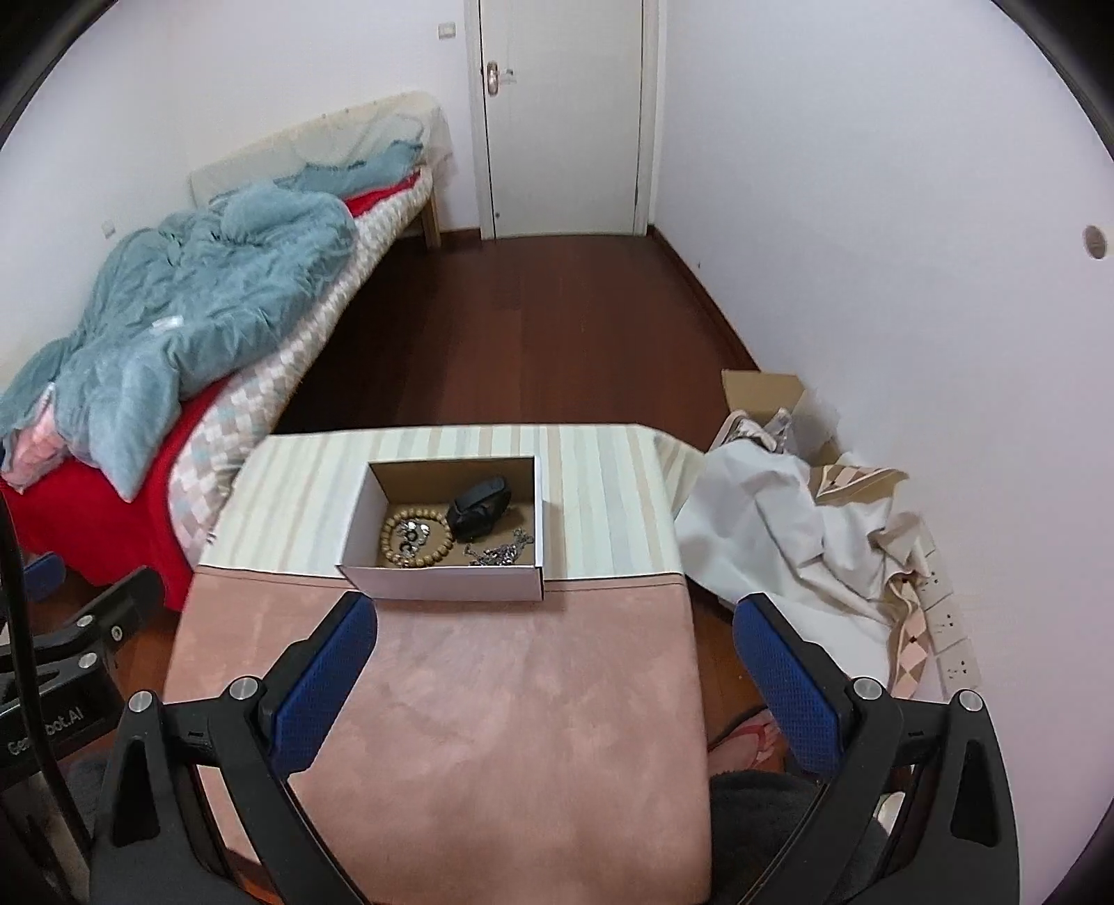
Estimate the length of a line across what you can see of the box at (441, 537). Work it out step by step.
True size ≈ 13.7 cm
Endpoints: (441, 459), (441, 600)
Size in pixels = 600 - 459 = 141 px
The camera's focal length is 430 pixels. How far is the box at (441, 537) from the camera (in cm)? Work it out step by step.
Distance = focal length · true size / size in pixels = 430 · 13.7 / 141 = 41.8 cm
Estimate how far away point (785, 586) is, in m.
0.662
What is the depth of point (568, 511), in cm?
45.6
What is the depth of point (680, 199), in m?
1.638
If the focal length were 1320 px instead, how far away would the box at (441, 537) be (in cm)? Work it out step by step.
Distance = focal length · true size / size in pixels = 1320 · 13.7 / 141 = 128.3 cm
